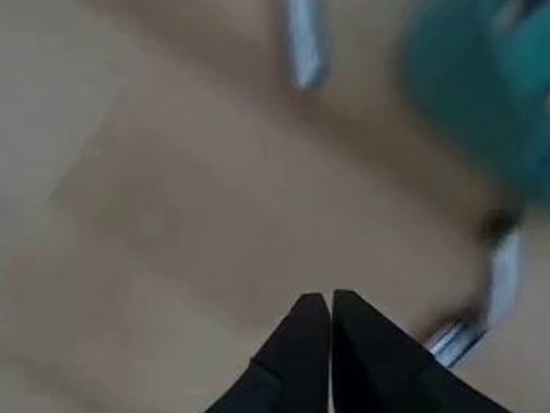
Based on this photo, what's the distance between the surface at (390,104) and the surface at (420,25)?
[A] 12.1 centimeters
[B] 6.3 centimeters
[C] 3.3 centimeters
=> C
Based on this photo, what's the distance between the surface at (521,400) and the surface at (35,365)?
[A] 19.5 centimeters
[B] 9.4 centimeters
=> A
Based on this photo, what's the distance between the surface at (502,359) and the surface at (461,118)?
[A] 10.9 centimeters
[B] 6.5 centimeters
=> A
